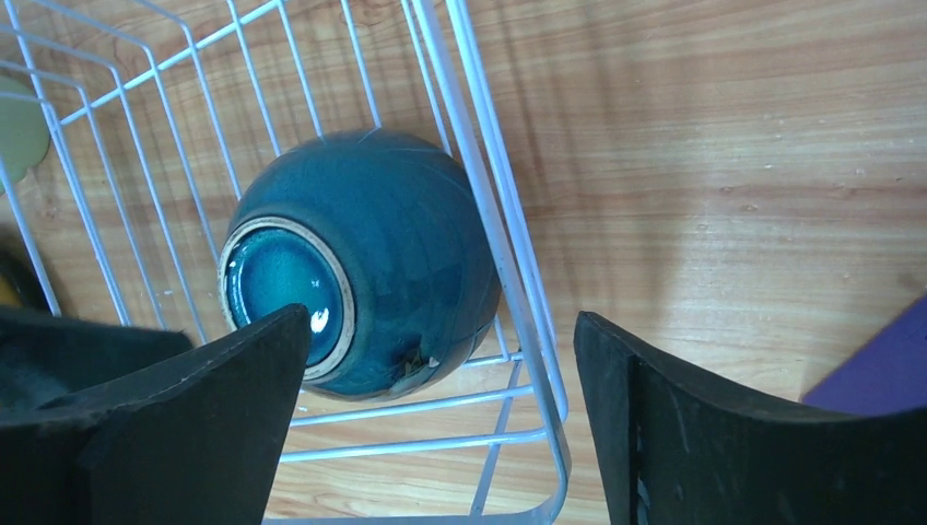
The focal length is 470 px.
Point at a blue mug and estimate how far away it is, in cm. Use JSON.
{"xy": [355, 241], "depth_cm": 15.6}
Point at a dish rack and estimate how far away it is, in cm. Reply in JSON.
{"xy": [69, 65], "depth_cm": 31.3}
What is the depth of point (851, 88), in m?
0.174
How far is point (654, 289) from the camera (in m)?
0.211
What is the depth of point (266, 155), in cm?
27.1
